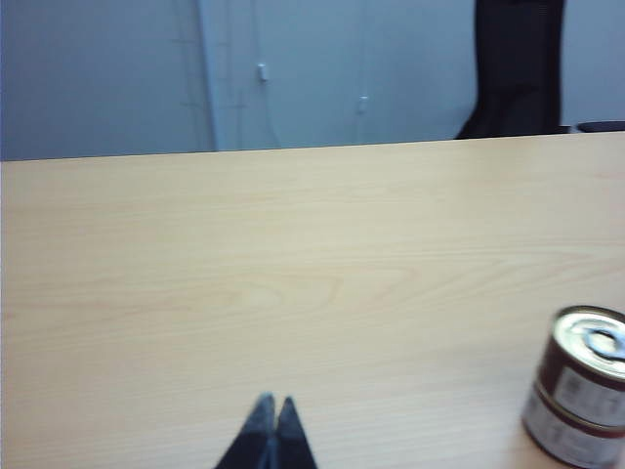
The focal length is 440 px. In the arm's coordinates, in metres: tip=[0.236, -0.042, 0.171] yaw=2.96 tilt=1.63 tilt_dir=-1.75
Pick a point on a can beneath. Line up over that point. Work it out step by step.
Can beneath: pixel (570, 440)
Where the gripper would land: below the image
Offset right in the image ~ 0.139 m
Offset up in the image ~ 0.100 m
Image right, in the arm's axes = (cos(yaw), sin(yaw)) = (cos(2.96), sin(2.96)) = (-0.984, 0.181)
Image up, in the arm's axes = (-sin(yaw), cos(yaw)) = (-0.181, -0.984)
Move = offset right * image right + offset up * image up = 0.139 * (-0.984, 0.181) + 0.100 * (-0.181, -0.984) = (-0.155, -0.073) m
New position = tip + move = (0.236, -0.042) + (-0.155, -0.073) = (0.081, -0.115) m
Distance to move = sqrt((-0.155)**2 + (-0.073)**2) = 0.171 m
Lined up to begin with (within 0.02 m)? 0.171 >= 0.02, so no
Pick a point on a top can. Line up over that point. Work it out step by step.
Top can: pixel (584, 363)
Where the gripper would land: below the image
Offset right in the image ~ 0.140 m
Offset up in the image ~ 0.108 m
Image right, in the arm's axes = (cos(yaw), sin(yaw)) = (cos(2.96), sin(2.96)) = (-0.984, 0.181)
Image up, in the arm's axes = (-sin(yaw), cos(yaw)) = (-0.181, -0.984)
Move = offset right * image right + offset up * image up = 0.140 * (-0.984, 0.181) + 0.108 * (-0.181, -0.984) = (-0.157, -0.081) m
New position = tip + move = (0.236, -0.042) + (-0.157, -0.081) = (0.079, -0.123) m
Distance to move = sqrt((-0.157)**2 + (-0.081)**2) = 0.177 m
Lined up to begin with (within 0.02 m)? 0.177 >= 0.02, so no
